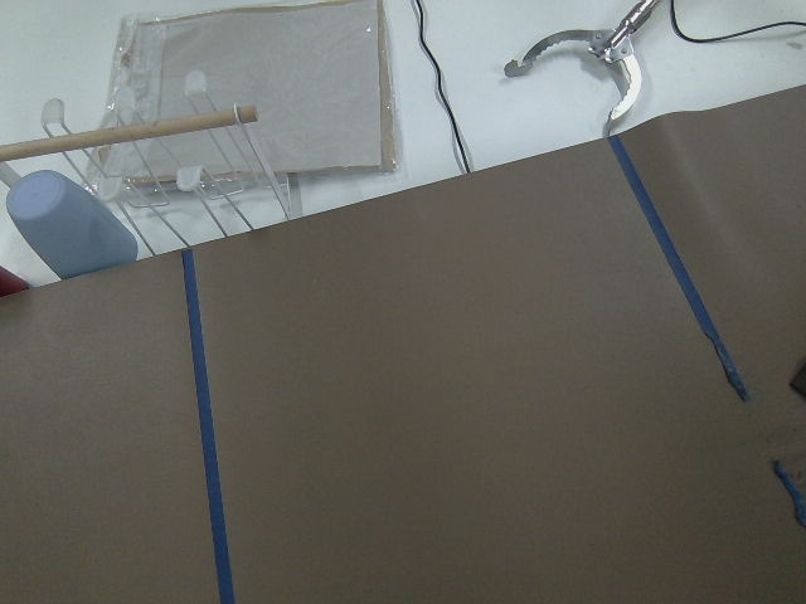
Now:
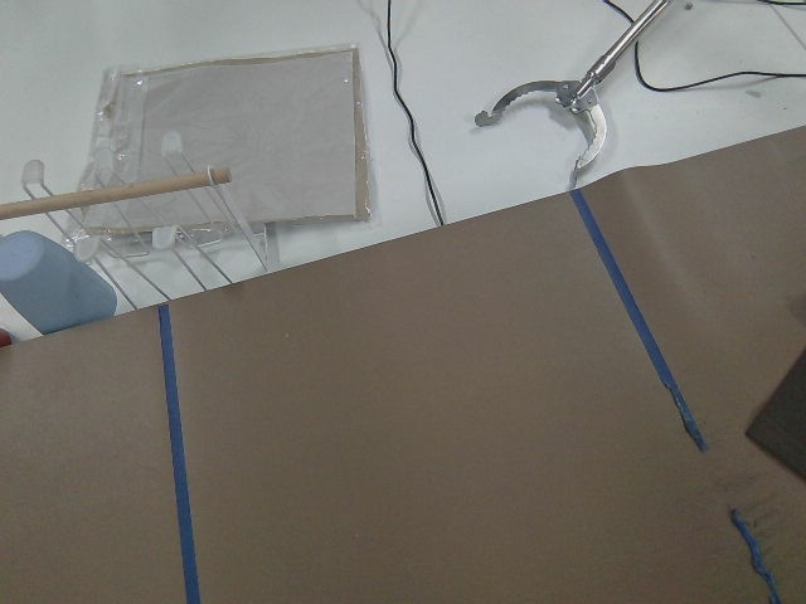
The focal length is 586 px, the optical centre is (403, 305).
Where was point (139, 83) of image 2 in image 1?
[157, 31]
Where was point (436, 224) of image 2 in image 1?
[464, 173]
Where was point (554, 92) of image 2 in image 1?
[587, 41]
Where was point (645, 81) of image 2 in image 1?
[681, 31]
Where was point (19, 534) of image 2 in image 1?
[42, 476]
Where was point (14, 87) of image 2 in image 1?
[30, 36]
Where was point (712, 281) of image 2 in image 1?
[755, 229]
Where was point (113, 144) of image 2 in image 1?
[132, 92]
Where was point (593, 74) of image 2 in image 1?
[628, 23]
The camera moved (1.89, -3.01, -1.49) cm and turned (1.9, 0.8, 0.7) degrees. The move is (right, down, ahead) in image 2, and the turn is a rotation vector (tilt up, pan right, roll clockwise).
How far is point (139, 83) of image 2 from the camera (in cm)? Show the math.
In image 1: (157, 31)
Lens distortion: small
Without the rotation = (157, 31) rotated by (-1.9, -0.8, -0.7) degrees = (148, 56)
Parallax in y = 56 - 83 = -27 px
Pixels from centre = 56 - 305 = -249 px
Depth = (focal length × move down - pixels from centre × move ahead) / parallax = (586 × (-3.01) - (-249) × (-1.49)) / (-27) = (-1763.86 - 371.01) / (-27) = -2134.87 / (-27) = 79.1 cm
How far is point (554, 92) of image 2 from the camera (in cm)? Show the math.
In image 1: (587, 41)
Lens distortion: small
Without the rotation = (587, 41) rotated by (-1.9, -0.8, -0.7) degrees = (572, 63)
Parallax in y = 63 - 92 = -29 px
Pixels from centre = 63 - 305 = -242 px
Depth = (focal length × move down - pixels from centre × move ahead) / parallax = (586 × (-3.01) - (-242) × (-1.49)) / (-29) = (-1763.86 - 360.58) / (-29) = -2124.44 / (-29) = 73.3 cm
